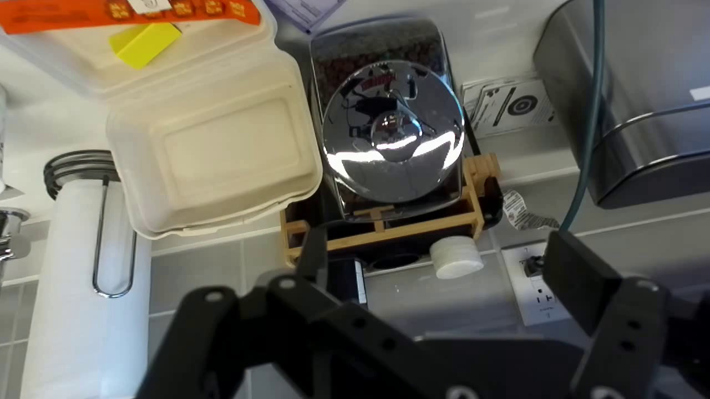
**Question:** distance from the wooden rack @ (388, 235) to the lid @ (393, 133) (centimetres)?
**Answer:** 18.3 cm

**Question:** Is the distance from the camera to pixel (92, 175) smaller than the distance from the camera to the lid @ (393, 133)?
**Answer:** no

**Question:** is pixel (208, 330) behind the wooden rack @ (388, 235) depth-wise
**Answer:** no

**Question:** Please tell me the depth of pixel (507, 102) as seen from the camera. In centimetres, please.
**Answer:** 60.1 cm

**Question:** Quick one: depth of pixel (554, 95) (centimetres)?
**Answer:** 50.8 cm

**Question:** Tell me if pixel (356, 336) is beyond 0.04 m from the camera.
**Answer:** yes

